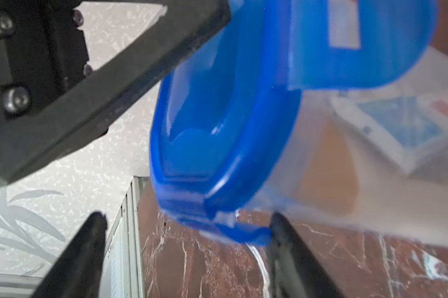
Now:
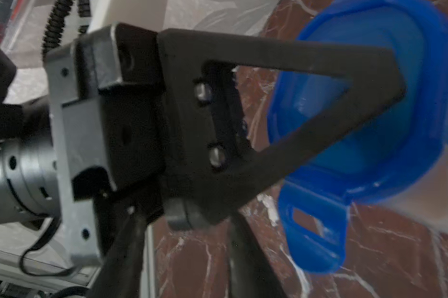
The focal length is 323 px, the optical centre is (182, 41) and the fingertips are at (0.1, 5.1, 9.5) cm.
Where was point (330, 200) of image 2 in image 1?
[193, 215]
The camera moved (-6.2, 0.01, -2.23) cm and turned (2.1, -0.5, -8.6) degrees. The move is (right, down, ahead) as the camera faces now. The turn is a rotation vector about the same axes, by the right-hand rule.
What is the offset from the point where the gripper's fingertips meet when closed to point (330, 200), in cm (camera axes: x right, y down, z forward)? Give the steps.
Same point in image 1: (193, 215)
Lens distortion: small
Without the rotation = (193, 215) rotated by (-2.1, 0.5, 8.6) degrees = (168, 230)
Parallax in x = 168 - 330 = -162 px
Pixels from centre = 168 - 182 = -14 px
Depth = (focal length × move right - pixels from centre × move ahead) / parallax = (323 × (-6.2) - (-14) × (-2.23)) / (-162) = (-2002.6 - 31.22) / (-162) = -2033.82 / (-162) = 12.6 cm
Right of the camera ≈ 5.7 cm
Down from the camera ≈ 5.7 cm
From the fingertips = (right, down, depth) - fingertips = (5.7, 5.7, 12.6) - (0.1, 5.1, 9.5) = (5.6, 0.6, 3.1) cm
Is that point where the fingertips would close? no
